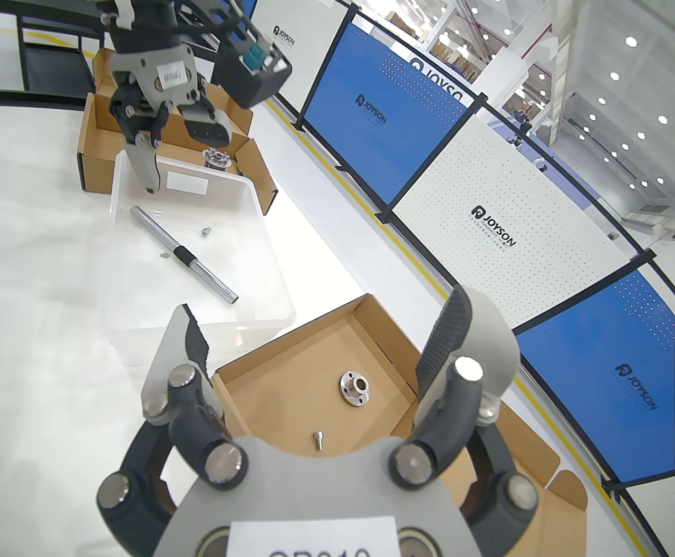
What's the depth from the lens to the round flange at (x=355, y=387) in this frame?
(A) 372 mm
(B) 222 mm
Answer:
(A) 372 mm
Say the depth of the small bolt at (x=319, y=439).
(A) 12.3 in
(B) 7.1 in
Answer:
(A) 12.3 in
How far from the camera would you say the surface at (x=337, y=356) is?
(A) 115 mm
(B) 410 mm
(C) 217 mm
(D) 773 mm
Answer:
(B) 410 mm
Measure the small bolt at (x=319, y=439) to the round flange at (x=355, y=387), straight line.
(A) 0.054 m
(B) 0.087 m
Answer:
(B) 0.087 m
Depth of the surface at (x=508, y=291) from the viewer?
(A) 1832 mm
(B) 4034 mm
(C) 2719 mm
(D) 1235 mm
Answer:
(D) 1235 mm
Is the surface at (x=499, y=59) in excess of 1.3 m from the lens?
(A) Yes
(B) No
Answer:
(A) Yes
